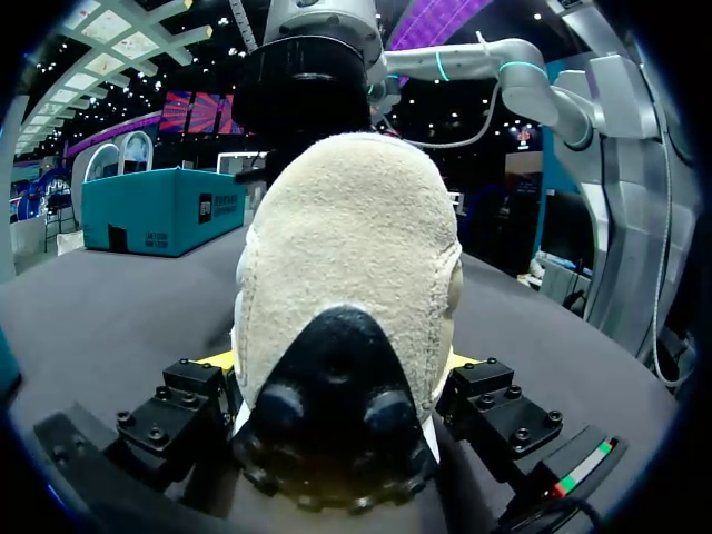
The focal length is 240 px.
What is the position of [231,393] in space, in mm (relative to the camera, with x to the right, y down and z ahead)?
(-45, 49, 74)

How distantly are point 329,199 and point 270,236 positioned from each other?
0.062 feet

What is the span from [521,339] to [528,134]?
527.4 centimetres

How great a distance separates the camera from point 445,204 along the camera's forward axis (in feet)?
0.205

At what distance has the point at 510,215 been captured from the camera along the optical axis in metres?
3.753

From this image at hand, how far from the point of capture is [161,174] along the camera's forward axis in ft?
0.835

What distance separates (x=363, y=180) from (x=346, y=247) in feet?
0.062

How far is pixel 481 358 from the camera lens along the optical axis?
155 mm

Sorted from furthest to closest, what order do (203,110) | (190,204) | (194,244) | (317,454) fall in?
1. (203,110)
2. (194,244)
3. (190,204)
4. (317,454)

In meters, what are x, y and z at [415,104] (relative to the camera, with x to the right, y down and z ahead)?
(1.788, -4.315, 4.995)

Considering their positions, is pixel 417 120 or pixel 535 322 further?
pixel 417 120

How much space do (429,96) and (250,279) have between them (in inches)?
262.71

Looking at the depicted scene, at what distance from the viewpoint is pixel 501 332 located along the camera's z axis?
0.197 metres

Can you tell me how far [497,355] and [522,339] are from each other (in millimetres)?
52

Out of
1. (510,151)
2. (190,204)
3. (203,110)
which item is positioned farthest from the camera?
(203,110)

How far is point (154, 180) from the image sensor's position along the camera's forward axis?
0.835 feet

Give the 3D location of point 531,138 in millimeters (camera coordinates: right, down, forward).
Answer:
(3616, -2527, 3067)

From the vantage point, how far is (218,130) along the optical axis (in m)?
4.513

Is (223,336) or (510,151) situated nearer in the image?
(223,336)

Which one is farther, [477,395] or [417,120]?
[417,120]

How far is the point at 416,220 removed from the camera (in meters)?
0.060

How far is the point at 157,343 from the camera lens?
0.123 meters

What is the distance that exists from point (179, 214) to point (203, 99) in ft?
21.435
